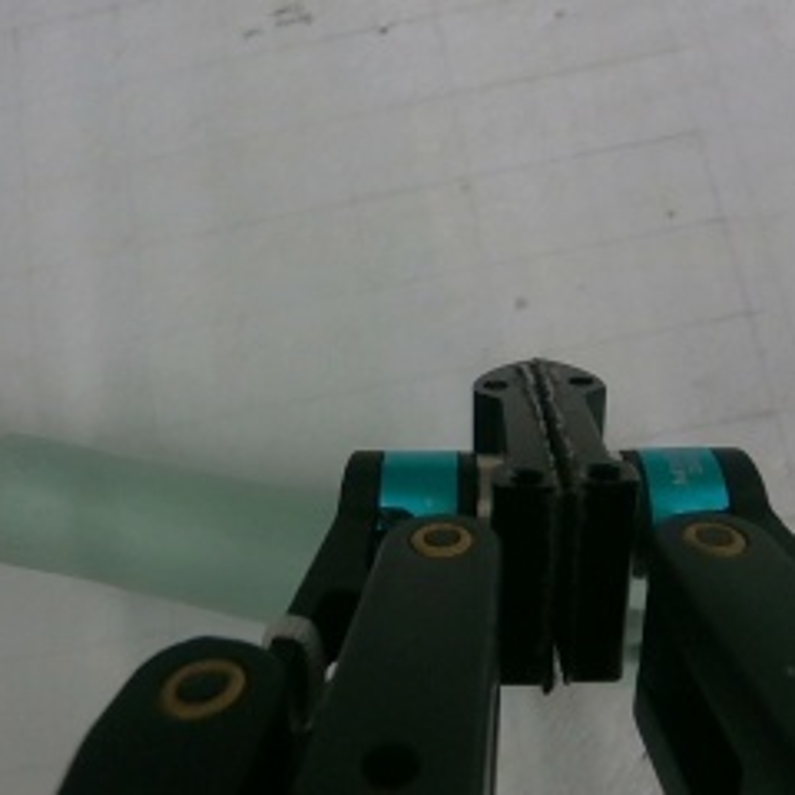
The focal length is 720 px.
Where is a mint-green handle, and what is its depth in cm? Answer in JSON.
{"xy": [200, 538], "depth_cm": 11.7}
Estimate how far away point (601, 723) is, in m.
0.126
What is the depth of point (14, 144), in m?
0.157
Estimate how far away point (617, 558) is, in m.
0.077
